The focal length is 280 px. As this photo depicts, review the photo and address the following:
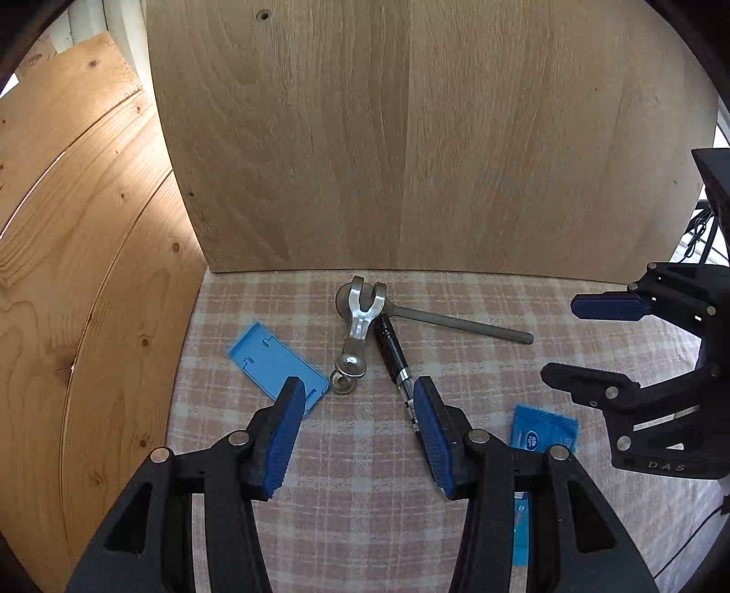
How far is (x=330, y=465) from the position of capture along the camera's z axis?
0.154 m

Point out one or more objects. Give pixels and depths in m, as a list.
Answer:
- wooden board [410, 136]: 0.124 m
- checked cloth [356, 501]: 0.142 m

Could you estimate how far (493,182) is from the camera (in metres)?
0.141

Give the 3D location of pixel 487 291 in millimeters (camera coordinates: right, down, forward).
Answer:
(103, -15, 214)

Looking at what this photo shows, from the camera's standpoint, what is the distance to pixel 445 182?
0.147 metres

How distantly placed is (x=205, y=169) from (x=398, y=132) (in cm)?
11.5

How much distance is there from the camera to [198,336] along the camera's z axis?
0.647 ft

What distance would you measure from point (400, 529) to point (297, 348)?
14.2 centimetres

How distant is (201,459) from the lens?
67 mm

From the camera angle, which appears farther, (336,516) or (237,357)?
(237,357)

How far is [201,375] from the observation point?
7.16 inches

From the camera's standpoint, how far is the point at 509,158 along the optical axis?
0.127m

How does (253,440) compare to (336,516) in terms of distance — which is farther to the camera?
(336,516)

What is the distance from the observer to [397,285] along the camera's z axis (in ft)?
0.709

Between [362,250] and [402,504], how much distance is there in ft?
0.580

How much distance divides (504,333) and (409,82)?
17.8 centimetres

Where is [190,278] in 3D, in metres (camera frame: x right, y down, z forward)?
(-0.150, -0.028, 0.214)

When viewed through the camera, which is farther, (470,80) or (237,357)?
(237,357)
